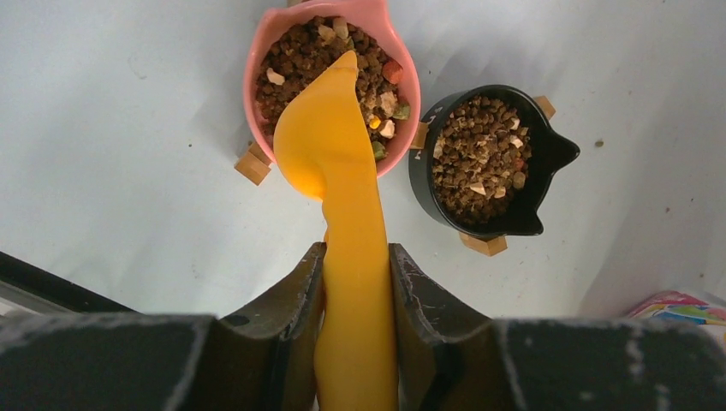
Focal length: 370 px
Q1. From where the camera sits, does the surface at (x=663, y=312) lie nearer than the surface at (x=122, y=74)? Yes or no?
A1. No.

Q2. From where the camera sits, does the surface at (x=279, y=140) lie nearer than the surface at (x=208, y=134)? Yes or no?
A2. Yes.

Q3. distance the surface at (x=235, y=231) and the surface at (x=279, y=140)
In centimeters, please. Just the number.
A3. 16.1

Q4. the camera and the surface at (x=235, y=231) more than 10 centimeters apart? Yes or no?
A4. Yes.

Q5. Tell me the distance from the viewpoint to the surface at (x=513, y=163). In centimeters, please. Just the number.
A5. 32.6

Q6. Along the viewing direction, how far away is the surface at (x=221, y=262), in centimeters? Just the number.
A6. 29.7

